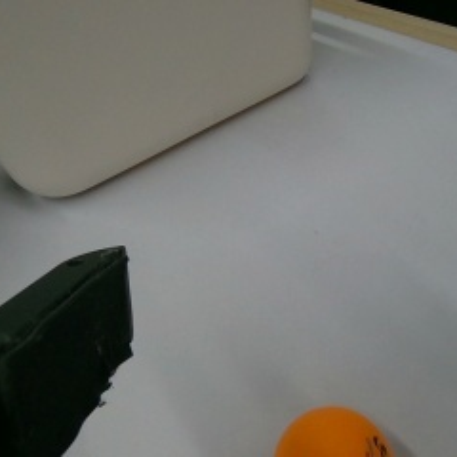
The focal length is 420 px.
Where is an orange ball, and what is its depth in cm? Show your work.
Position in the image: (332, 433)
Opposite edges: (286, 431), (379, 431)
Size in pixels = 379 − 286 = 93 px
Physical size ≈ 3.0 cm
Distance from the camera = focal length × physical size / size in pixels = 420 × 3.0 / 93 = 13.5 cm
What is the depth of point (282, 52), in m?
0.311
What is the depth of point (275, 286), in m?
0.211
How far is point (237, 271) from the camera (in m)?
0.220
